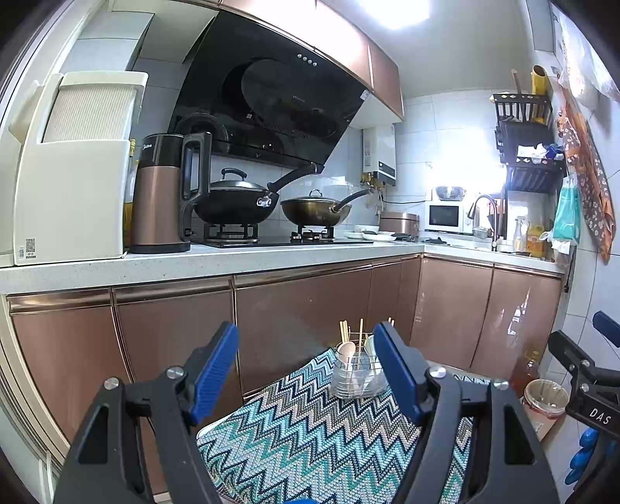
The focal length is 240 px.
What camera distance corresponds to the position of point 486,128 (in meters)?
1.261

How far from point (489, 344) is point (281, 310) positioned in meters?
1.214

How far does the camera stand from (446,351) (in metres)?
1.193

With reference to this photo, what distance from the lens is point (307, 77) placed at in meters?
0.799

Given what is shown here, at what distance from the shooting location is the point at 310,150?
1.184 metres

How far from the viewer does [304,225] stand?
3.392 ft

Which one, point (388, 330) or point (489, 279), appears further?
point (489, 279)

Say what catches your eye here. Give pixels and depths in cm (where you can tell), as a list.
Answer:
- jar [546,397]
- pink spoon [345,351]: 52.1 cm
- bottle [528,370]

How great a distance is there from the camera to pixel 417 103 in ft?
5.419

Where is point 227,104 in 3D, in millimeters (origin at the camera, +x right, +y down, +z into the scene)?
(-313, -617, 750)

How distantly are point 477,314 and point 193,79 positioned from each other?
172.2 cm

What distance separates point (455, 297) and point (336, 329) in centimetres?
83.6

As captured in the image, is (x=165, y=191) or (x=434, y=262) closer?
(x=165, y=191)

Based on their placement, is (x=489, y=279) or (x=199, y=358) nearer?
(x=199, y=358)

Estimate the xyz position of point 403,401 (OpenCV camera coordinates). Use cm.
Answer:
(4.0, 5.8, 8.0)

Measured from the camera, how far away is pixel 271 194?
71.7cm

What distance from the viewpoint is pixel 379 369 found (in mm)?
498

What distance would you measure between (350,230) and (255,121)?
1042mm
